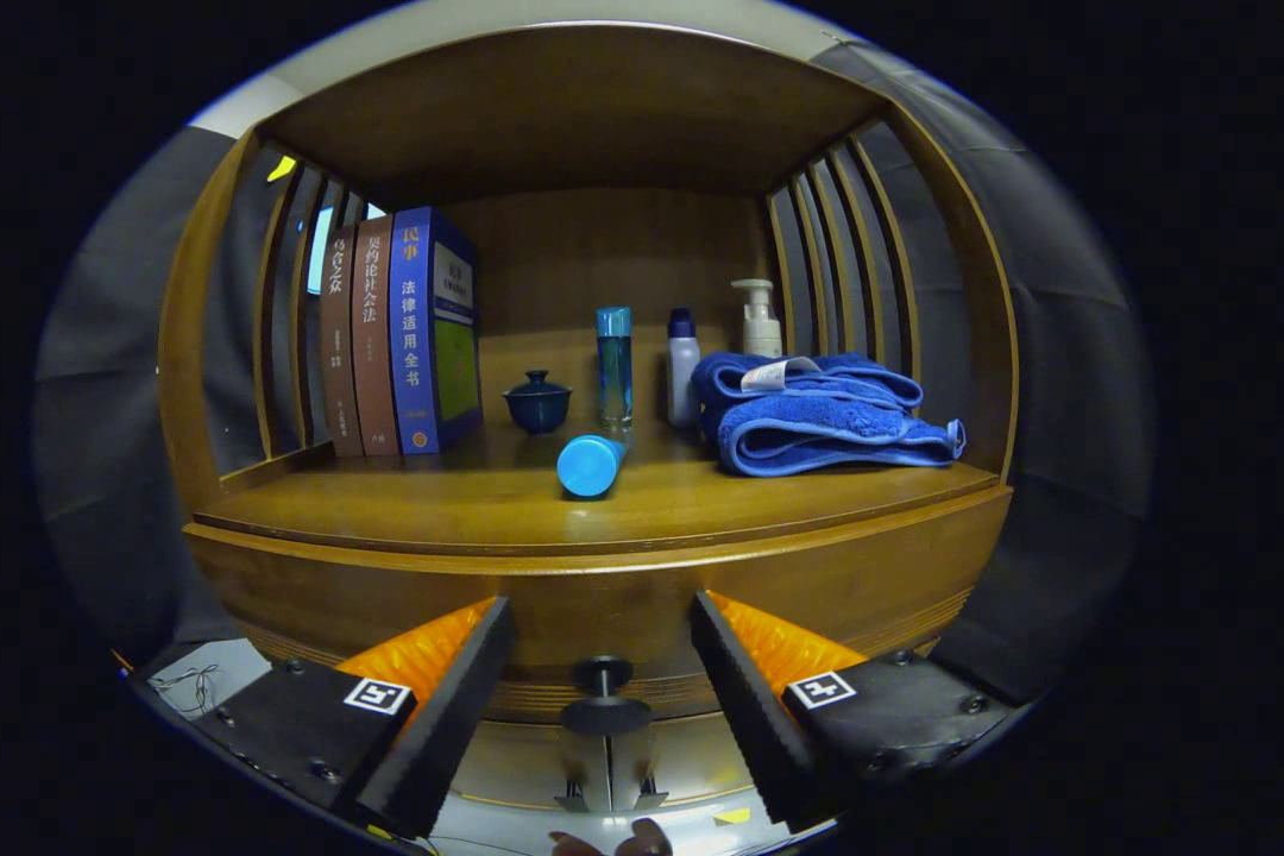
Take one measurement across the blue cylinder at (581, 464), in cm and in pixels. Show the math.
Physical size ≈ 3.2 cm
Opposite edges: (558, 457), (616, 477)
Apparent size = √((616 − 558)² + (477 − 457)²) = 61 px
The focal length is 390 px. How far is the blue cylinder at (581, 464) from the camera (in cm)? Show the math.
Distance from the camera = focal length × physical size / apparent size = 390 × 3.2 / 61 = 20.5 cm
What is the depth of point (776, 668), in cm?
8.0
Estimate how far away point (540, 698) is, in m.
0.139
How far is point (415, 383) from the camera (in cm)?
31.7
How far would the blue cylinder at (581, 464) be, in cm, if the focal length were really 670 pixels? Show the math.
Distance from the camera = focal length × physical size / apparent size = 670 × 3.2 / 61 = 35.1 cm
